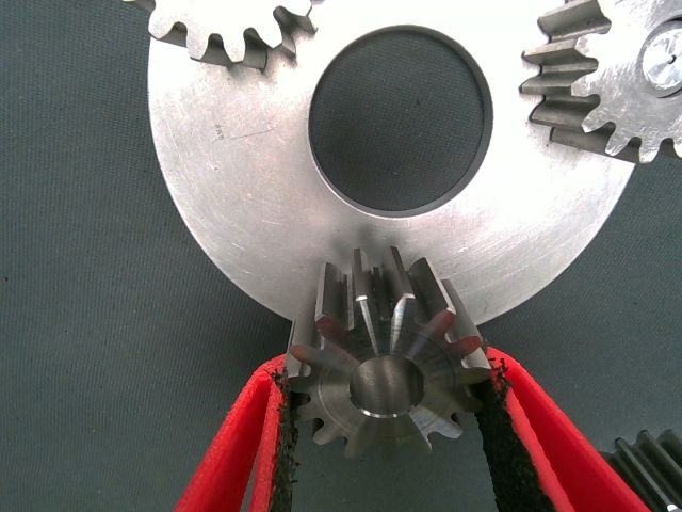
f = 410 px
[INFO] distance from camera to the surface at (394, 422): 8 cm
[INFO] the surface at (140, 308) / the surface at (394, 422) distance: 10 cm
[INFO] the surface at (616, 390) distance from lens: 16 cm
[INFO] 3D dist the surface at (477, 256) to the surface at (598, 50): 6 cm
[INFO] real distance the surface at (582, 74) to the surface at (616, 390): 13 cm
[INFO] closest between the surface at (582, 74) and the surface at (477, 256): The surface at (582, 74)
